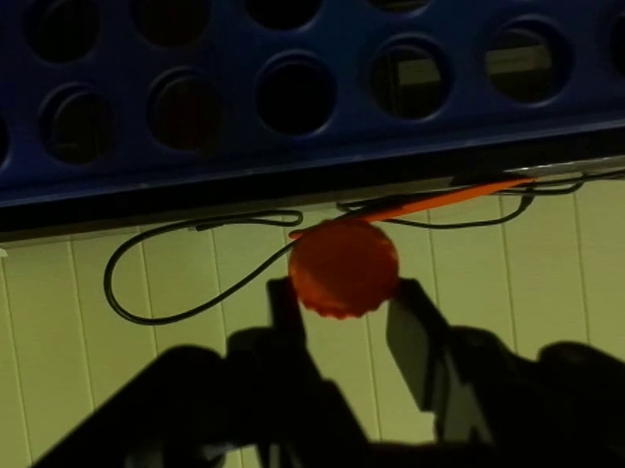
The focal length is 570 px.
Question: Would a 70 mm gap between the fingers be wide enough for the orange disc?
(1) Yes (2) No
Answer: (1)

Question: Getting the orange disc to the blue board at pixel (100, 75) means moving it which way on screen, right or left?
(1) right (2) left
Answer: (2)

Question: To land on the orange disc, should the blue board at pixel (100, 75) move up or down on screen?
(1) up (2) down
Answer: (2)

